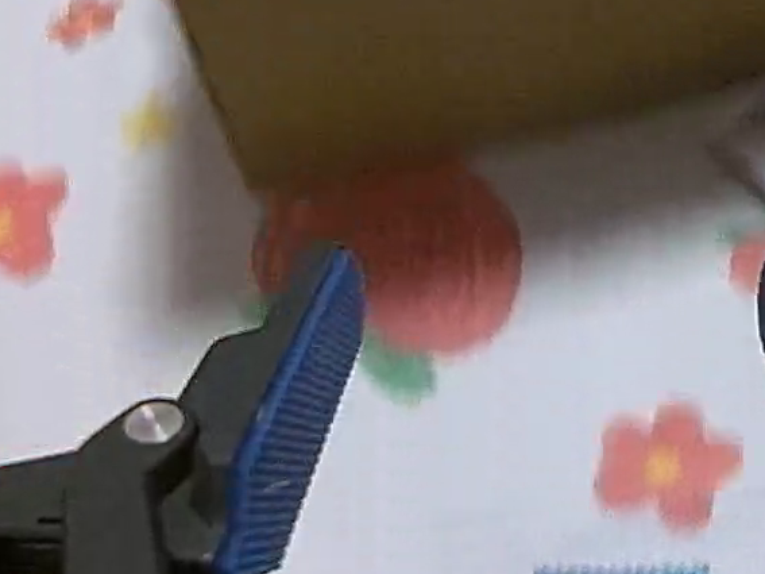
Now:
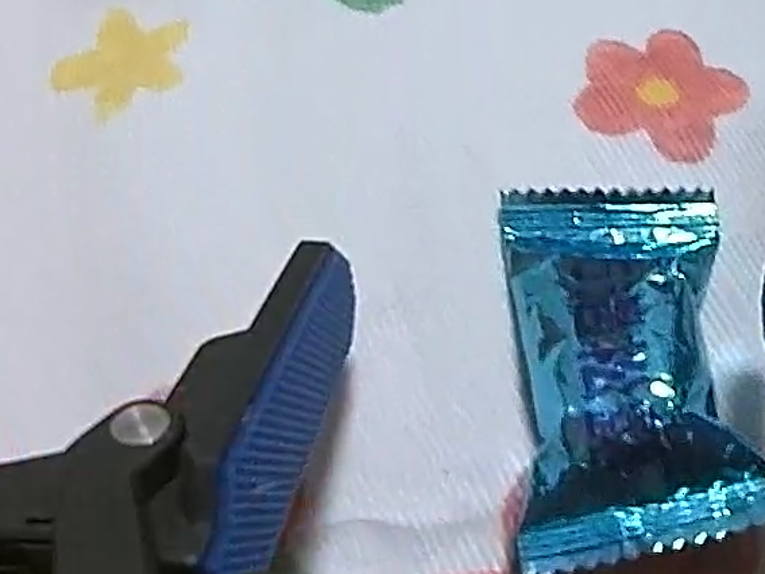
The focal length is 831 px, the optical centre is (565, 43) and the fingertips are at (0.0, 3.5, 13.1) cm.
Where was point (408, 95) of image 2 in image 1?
[449, 483]
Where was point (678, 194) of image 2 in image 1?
[678, 572]
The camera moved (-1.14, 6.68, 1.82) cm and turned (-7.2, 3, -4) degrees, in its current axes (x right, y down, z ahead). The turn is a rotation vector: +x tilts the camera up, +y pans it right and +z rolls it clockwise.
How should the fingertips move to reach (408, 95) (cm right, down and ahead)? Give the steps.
Match in image 1: (449, 483)
Lens distortion: too large to triangulate
Estimated depth ~ 16.4 cm
Right of the camera = (x - centre x) * depth / focal length = (408 - 565) * 16.4 / 831 = -3.1 cm
Down from the camera = (y - centre y) * depth / focal length = (95 - 43) * 16.4 / 831 = 1.0 cm
Offset = (right, down, depth) - fingertips = (-3.1, 1.0, 16.4) - (0.0, 3.5, 13.1) = (-3.1, -2.5, 3.3) cm
Between the fingers? no
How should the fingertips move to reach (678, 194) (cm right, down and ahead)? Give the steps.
Match in image 1: (678, 572)
Lens distortion: too large to triangulate
Estimated depth ~ 14.5 cm
Right of the camera = (x - centre x) * depth / focal length = (678 - 565) * 14.5 / 831 = 2.0 cm
Down from the camera = (y - centre y) * depth / focal length = (194 - 43) * 14.5 / 831 = 2.6 cm
Offset = (right, down, depth) - fingertips = (2.0, 2.6, 14.5) - (0.0, 3.5, 13.1) = (2.0, -0.9, 1.4) cm
Between the fingers? no
